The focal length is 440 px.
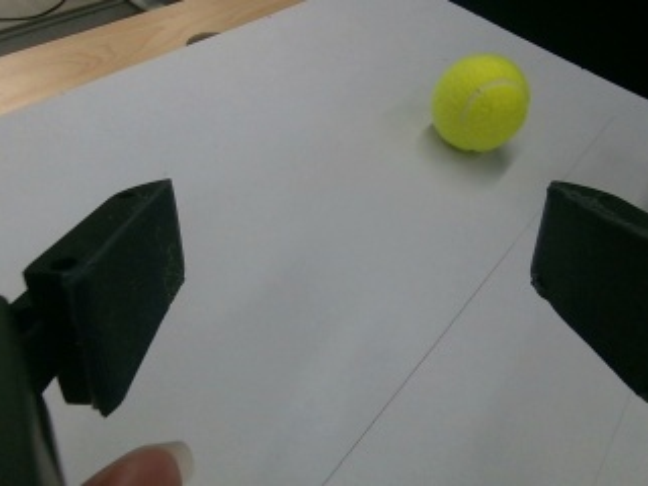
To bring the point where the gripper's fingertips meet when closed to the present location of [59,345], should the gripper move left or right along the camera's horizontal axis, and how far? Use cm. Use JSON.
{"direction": "left", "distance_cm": 4.8}

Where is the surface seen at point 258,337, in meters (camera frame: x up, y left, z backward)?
(-0.046, 0.032, -0.217)

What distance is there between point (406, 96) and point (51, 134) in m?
0.26

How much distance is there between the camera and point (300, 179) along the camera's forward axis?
0.945ft

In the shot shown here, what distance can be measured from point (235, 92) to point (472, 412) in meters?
0.27

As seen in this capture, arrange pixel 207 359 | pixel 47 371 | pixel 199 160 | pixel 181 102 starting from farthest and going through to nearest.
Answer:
pixel 181 102, pixel 199 160, pixel 207 359, pixel 47 371

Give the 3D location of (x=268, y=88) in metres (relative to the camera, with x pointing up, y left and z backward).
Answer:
(0.122, 0.044, -0.345)

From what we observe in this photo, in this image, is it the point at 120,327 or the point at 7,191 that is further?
the point at 7,191

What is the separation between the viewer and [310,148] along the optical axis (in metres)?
0.31

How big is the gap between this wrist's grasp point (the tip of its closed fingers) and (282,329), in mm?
126

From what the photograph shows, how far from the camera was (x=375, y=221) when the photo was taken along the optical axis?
27.4 centimetres

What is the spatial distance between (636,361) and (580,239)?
0.078 ft

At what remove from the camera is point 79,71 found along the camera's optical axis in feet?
1.20

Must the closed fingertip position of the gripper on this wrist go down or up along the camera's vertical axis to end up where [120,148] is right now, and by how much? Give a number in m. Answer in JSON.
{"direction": "up", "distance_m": 0.056}

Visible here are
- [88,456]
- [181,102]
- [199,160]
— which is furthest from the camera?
[181,102]

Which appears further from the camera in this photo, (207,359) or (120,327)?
(207,359)

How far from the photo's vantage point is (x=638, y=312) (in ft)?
0.24

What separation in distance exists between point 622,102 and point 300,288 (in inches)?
14.84

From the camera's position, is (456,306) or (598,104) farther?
(598,104)

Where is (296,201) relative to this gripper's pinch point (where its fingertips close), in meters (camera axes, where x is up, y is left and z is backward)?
(0.021, 0.023, -0.168)

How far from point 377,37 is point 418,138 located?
151mm

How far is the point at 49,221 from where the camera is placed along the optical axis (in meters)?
0.24

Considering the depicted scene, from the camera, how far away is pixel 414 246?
0.875ft

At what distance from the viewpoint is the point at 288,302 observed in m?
0.23

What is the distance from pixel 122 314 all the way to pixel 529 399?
0.678 ft

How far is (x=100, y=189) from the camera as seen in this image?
0.26 meters

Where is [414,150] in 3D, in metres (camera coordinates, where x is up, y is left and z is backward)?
(0.068, -0.066, -0.322)
